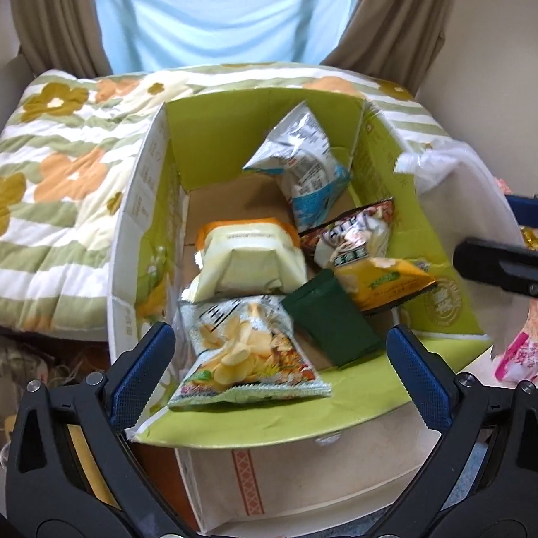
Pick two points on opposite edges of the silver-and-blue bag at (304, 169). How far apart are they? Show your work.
Actual span ≈ 10.7 cm
Edges: (270, 131), (334, 202)
Span in the image = √((334 − 270)² + (202 − 131)²) = 96 px
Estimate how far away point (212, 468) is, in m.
0.172
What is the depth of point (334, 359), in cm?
20.9
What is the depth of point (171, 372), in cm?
17.7
